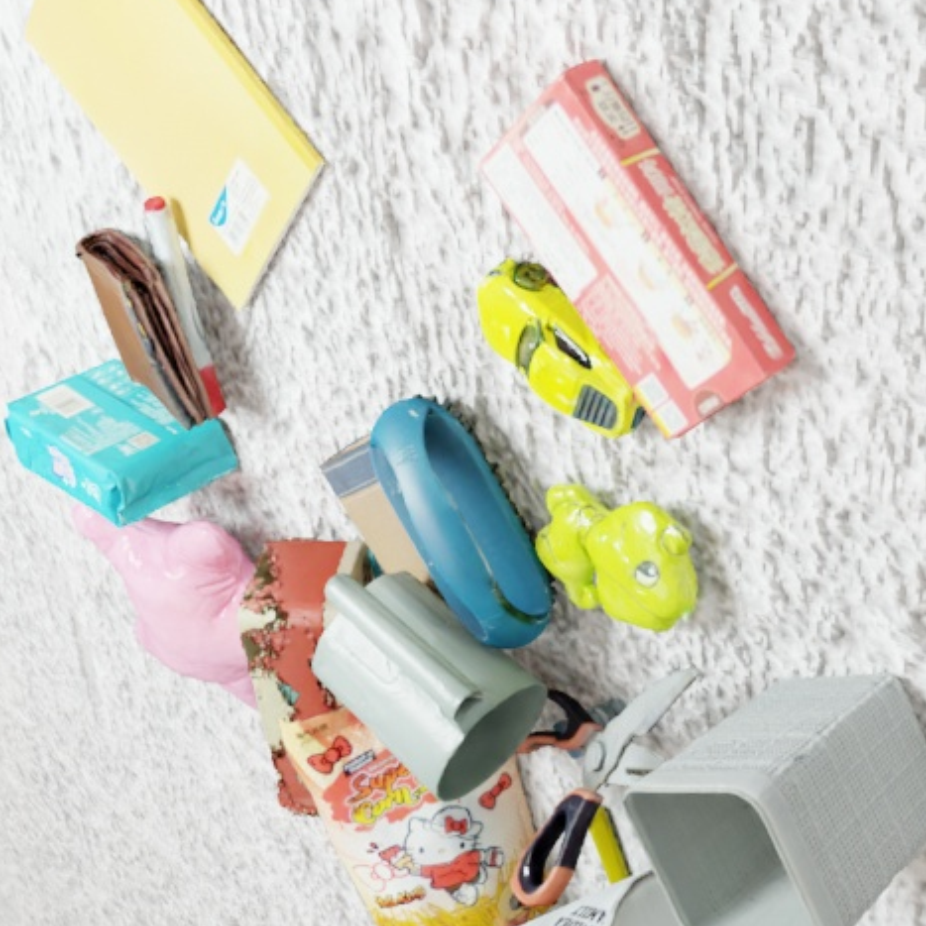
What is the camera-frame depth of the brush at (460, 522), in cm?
93.6
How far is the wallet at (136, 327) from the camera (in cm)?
108.7
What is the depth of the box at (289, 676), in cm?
110.7
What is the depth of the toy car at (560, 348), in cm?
85.0
